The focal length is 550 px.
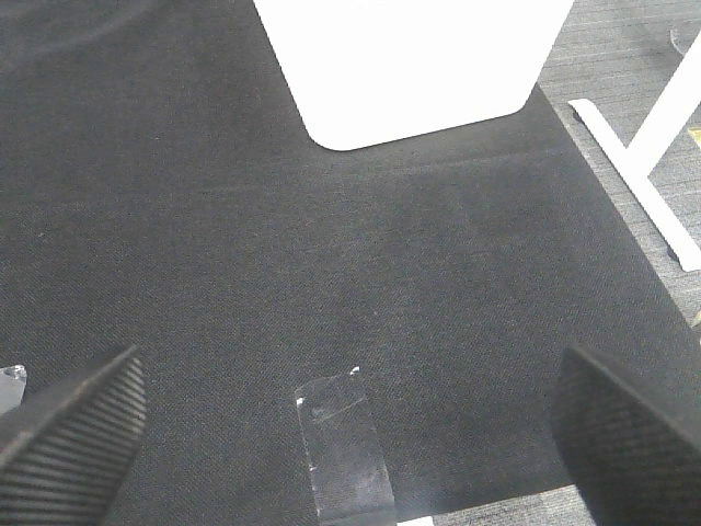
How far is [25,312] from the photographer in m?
0.351

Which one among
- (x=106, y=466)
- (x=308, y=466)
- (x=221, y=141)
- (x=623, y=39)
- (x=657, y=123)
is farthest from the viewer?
(x=623, y=39)

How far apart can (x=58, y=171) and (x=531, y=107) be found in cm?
38.4

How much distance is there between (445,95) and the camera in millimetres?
409

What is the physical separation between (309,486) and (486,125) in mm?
311

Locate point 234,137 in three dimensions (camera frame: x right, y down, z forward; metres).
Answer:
(-0.093, -0.086, 0.441)

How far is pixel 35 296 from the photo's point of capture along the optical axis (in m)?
0.358

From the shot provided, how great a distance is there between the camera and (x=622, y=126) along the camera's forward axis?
131.2 cm

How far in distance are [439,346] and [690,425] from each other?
0.899 feet

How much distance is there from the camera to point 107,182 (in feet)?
1.346

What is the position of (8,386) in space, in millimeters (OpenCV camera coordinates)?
(-199, 83, 322)

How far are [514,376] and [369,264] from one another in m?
0.118

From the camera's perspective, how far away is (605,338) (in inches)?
13.98

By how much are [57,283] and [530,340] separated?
12.21 inches

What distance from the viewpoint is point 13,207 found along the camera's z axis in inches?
15.50

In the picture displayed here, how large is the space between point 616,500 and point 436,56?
324 millimetres

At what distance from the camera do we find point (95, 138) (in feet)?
1.420

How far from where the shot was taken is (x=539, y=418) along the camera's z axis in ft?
1.067

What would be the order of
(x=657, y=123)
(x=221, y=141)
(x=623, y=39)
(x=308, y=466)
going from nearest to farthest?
(x=308, y=466), (x=221, y=141), (x=657, y=123), (x=623, y=39)

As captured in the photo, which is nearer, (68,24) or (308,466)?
(308,466)

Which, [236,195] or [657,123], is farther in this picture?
[657,123]

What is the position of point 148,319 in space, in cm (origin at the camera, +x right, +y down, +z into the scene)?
(-12.9, 4.8, 35.3)
